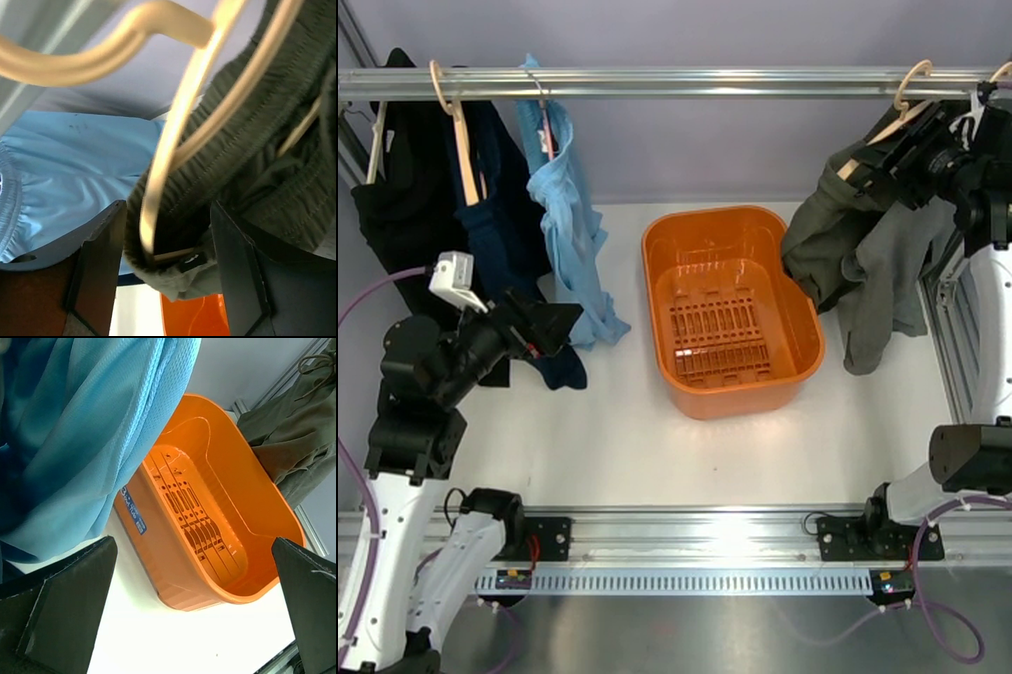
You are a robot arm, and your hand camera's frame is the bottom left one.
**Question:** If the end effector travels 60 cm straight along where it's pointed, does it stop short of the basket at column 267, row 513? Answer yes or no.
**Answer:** No

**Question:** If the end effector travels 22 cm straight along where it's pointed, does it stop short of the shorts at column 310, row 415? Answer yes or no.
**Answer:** Yes

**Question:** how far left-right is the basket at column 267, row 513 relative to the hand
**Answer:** Right 14.1 cm

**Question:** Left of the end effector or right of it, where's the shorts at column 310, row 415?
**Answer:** Right

